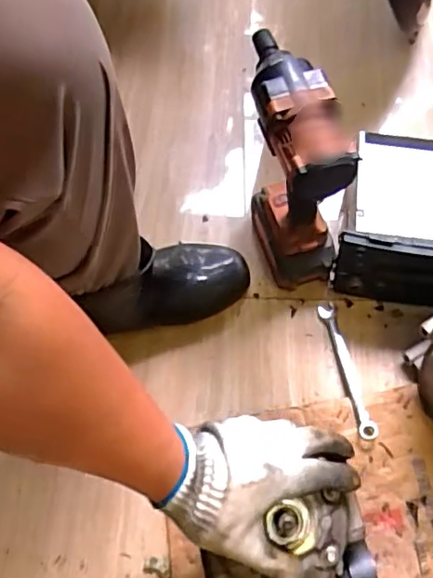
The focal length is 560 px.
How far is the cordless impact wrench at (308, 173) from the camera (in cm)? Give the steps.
Edge pixels: (290, 53), (290, 289)
Physical size parallel to the image plane ≈ 27.3 cm
Apparent size = 289 − 53 = 236 px
Depth = focal length × physical size / apparent size = 560 × 27.3 / 236 = 64.8 cm
